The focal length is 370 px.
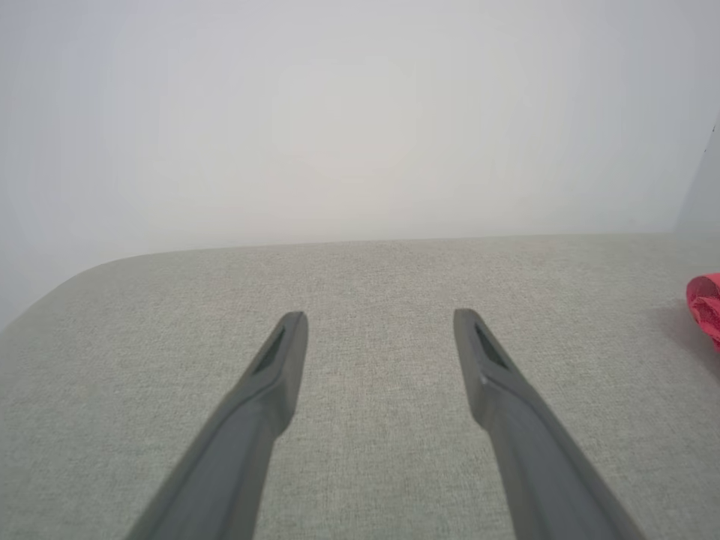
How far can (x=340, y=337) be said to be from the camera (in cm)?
30.2

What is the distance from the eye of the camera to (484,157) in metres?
0.589

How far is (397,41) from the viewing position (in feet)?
1.617

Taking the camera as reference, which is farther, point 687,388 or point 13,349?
point 13,349

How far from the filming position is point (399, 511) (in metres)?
0.192

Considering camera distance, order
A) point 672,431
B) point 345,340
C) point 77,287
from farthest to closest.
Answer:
1. point 77,287
2. point 345,340
3. point 672,431

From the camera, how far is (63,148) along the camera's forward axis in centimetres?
54.9

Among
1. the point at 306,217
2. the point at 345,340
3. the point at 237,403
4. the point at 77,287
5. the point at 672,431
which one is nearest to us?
the point at 237,403

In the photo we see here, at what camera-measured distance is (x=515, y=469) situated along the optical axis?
0.065 meters

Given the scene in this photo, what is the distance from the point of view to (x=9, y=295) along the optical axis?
0.661 metres

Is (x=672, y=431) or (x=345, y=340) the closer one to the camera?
(x=672, y=431)

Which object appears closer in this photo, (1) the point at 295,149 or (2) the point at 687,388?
(2) the point at 687,388

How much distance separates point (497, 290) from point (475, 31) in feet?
1.263

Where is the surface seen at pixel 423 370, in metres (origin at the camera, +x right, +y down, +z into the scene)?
(0.046, 0.072, 0.266)

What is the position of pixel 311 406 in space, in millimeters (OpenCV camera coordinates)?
(-31, 89, 248)

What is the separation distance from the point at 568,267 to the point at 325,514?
32.6 centimetres

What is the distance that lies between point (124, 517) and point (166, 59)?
52.2 cm

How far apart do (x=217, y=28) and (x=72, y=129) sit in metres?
0.260

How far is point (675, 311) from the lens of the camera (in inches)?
11.76

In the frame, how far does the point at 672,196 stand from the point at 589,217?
0.169 m

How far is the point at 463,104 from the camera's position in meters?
0.546

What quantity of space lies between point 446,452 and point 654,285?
281mm

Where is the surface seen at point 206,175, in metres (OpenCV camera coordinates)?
(-0.235, -0.146, 0.580)
